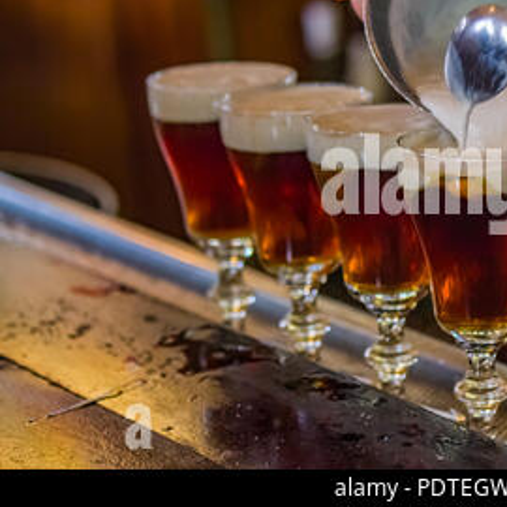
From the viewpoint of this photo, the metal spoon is 83.7 cm away.
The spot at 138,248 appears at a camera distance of 113.5 cm.
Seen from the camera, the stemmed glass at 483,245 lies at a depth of 84.8 cm.
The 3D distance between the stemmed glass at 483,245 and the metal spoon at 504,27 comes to 9.8 cm.
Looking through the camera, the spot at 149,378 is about 87.1 cm away.
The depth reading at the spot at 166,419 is 82.0 cm.
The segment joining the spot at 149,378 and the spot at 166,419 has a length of 5.4 cm.
